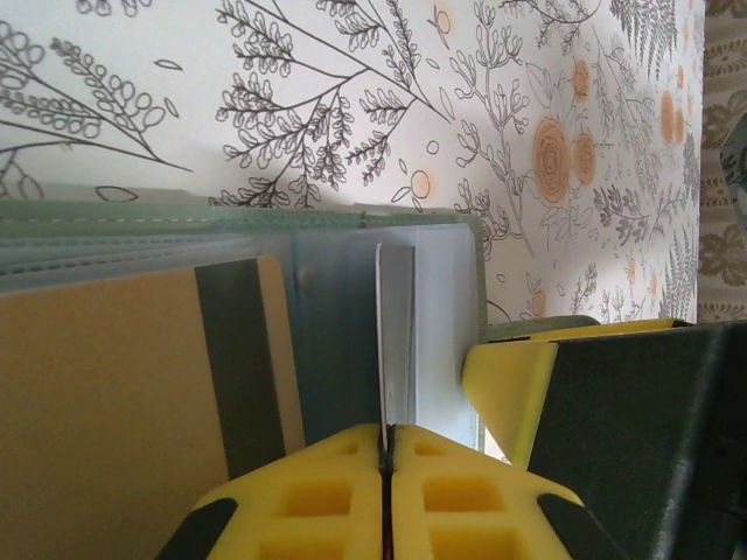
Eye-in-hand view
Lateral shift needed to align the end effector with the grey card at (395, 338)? right: 0.3 cm
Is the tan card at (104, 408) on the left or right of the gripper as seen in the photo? left
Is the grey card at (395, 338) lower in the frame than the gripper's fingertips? no
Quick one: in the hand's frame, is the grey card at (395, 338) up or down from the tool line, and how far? up: 0.3 cm
